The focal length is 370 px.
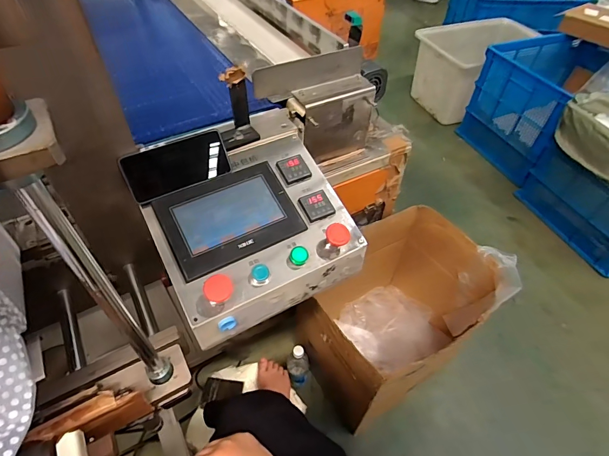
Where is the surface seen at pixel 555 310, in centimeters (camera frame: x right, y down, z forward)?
(101.9, 33.7, 149.1)

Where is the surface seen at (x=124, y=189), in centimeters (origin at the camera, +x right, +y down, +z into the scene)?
(-28.7, -6.2, 58.4)

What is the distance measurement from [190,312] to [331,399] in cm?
84.7

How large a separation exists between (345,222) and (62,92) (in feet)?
1.442

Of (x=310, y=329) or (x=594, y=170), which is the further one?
(x=594, y=170)

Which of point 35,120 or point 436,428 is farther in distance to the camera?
point 436,428

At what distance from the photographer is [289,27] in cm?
96.9

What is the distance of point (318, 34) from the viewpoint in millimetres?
868

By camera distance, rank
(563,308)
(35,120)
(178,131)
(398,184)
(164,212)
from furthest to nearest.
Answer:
(563,308) > (398,184) > (178,131) > (164,212) > (35,120)

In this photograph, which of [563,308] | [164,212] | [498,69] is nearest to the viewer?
[164,212]

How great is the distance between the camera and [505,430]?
1200mm

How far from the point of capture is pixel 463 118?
2.209 m

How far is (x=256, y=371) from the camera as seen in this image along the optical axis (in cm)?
104.3

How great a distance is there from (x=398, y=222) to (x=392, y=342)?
1.371ft

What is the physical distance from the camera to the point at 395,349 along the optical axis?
4.067 feet

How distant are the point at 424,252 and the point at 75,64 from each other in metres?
1.054

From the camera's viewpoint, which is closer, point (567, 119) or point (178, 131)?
point (178, 131)

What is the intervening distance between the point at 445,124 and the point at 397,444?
6.201ft

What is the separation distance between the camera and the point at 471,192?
2093 millimetres

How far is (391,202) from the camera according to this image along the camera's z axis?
109.0 centimetres

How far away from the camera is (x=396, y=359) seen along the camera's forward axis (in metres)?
1.214

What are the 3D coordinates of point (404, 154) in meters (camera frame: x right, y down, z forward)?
(0.259, -0.190, 0.951)

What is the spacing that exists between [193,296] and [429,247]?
866 millimetres
